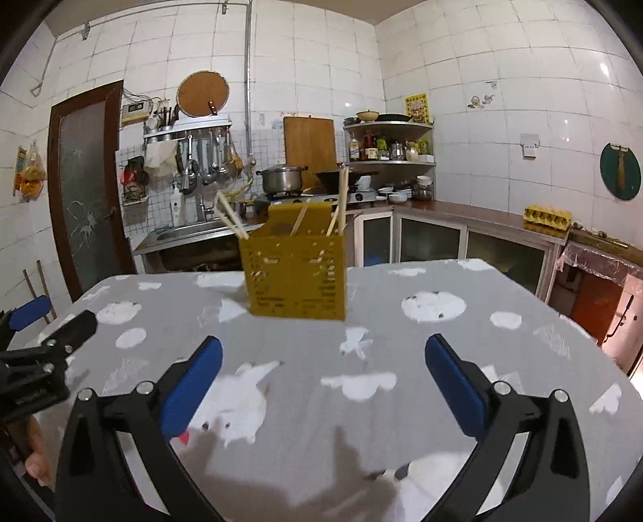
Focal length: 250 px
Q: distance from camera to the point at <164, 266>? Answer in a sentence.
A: The point at <164, 266> appears at a camera distance of 1.09 meters.
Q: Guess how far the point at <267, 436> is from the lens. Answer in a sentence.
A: The point at <267, 436> lies at roughly 0.18 meters from the camera.
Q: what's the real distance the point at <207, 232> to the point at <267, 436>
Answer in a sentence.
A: Measured in 3D, the distance from the point at <207, 232> to the point at <267, 436> is 1.03 meters.
